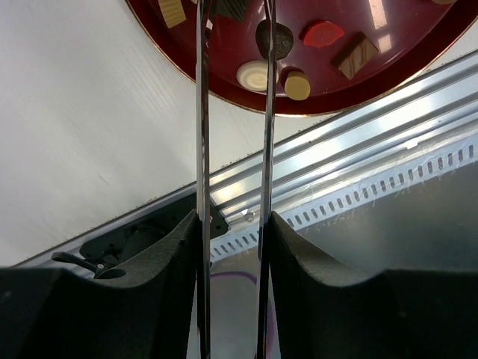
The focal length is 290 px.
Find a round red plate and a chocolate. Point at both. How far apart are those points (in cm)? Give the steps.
Round red plate: at (411, 31), depth ≈ 25.4 cm
Chocolate: at (355, 55), depth ≈ 25.2 cm
Offset across the image ≈ 5.5 cm
Depth offset = 25.4 − 25.2 = 0.2 cm
Distance = √(offset across the image² + depth offset²) = √(5.5² + 0.2²) = 5.5 cm
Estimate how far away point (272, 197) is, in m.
0.362
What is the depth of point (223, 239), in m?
0.397
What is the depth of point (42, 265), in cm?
42.0
